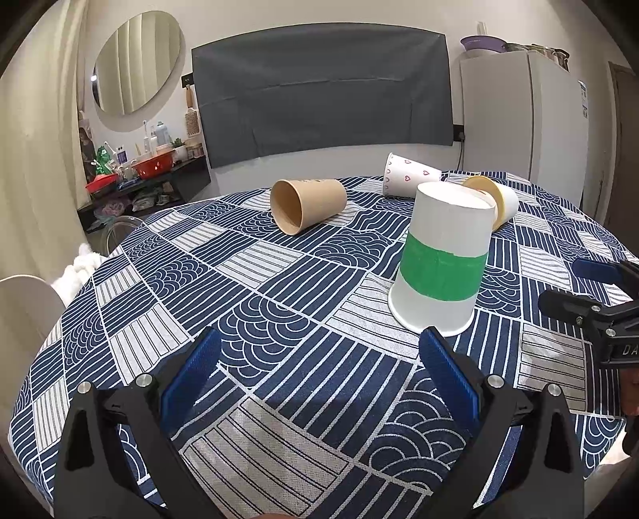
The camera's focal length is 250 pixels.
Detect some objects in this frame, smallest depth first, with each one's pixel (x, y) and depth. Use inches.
- white green paper cup: [440, 273]; 5.3 in
- yellow white paper cup: [506, 200]; 9.1 in
- brown paper cup: [296, 206]; 12.6 in
- white chair: [116, 232]; 27.4 in
- dark gray cloth: [294, 88]; 32.7 in

